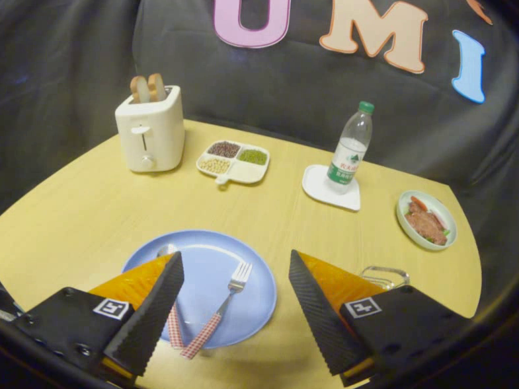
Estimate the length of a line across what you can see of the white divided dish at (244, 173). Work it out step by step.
True size ≈ 16.7 cm
Edge pixels: (199, 156), (265, 171)
Apparent size = √((265 - 199)² + (171 - 156)²) = 68 px
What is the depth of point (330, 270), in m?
0.108
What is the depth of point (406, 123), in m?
0.520
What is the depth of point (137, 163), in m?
0.459
